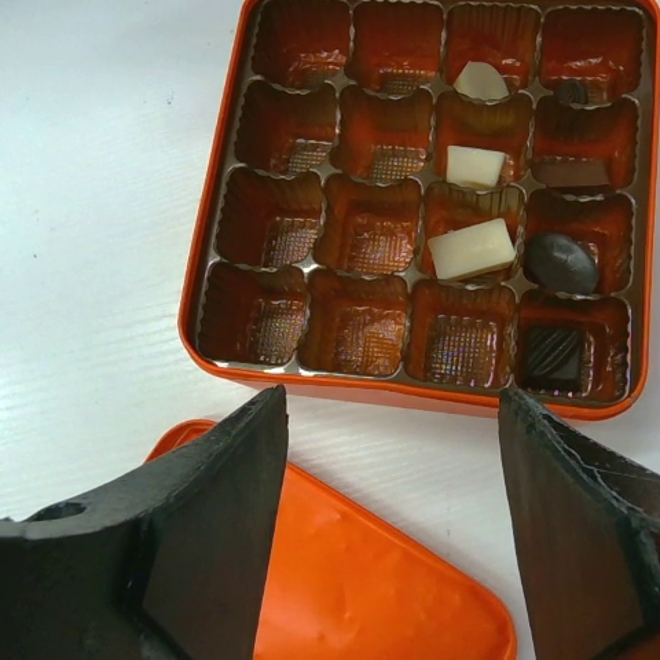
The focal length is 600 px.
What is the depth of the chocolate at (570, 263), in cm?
25.5
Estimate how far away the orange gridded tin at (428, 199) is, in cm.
24.5
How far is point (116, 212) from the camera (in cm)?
31.8
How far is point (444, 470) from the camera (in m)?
0.270
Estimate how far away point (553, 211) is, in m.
0.258
